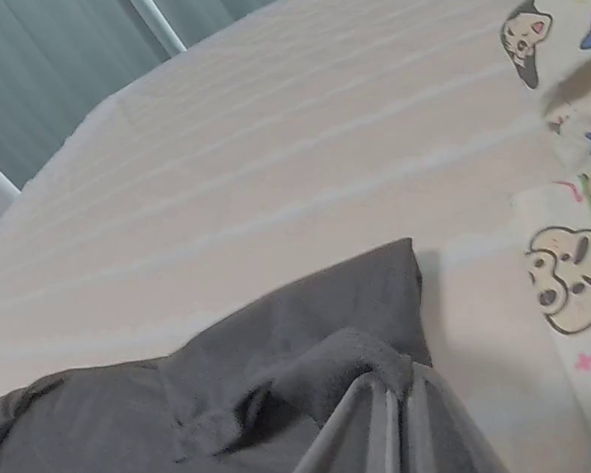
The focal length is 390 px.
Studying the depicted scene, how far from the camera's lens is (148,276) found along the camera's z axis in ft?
1.094

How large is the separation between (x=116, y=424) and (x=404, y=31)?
0.437 m

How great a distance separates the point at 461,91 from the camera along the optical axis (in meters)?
0.255

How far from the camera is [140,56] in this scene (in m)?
1.493

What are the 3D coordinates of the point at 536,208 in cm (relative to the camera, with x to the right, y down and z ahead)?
(11.1, -1.0, 15.7)

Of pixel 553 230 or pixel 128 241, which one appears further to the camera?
pixel 128 241

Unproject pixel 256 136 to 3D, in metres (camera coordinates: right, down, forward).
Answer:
(-0.042, -0.101, 0.394)

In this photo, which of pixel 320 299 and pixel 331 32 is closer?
pixel 320 299

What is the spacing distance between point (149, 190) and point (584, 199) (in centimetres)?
44.4

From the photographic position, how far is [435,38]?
32.9 cm

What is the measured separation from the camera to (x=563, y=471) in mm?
102

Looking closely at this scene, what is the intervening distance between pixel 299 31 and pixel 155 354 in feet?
1.770

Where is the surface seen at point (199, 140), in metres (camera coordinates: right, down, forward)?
(-0.123, -0.116, 0.480)

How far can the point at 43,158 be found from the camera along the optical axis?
2038 mm

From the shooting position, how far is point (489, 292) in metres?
0.157

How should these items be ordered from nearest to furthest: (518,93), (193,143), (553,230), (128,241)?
(553,230) → (518,93) → (128,241) → (193,143)

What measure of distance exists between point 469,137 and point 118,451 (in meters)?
0.280

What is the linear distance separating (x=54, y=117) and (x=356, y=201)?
2.087 metres

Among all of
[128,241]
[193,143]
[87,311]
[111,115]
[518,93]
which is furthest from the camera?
[111,115]

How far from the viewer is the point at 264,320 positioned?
0.183m

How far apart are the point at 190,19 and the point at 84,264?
125.0cm

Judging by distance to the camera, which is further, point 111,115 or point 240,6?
point 240,6

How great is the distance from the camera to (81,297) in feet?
1.268
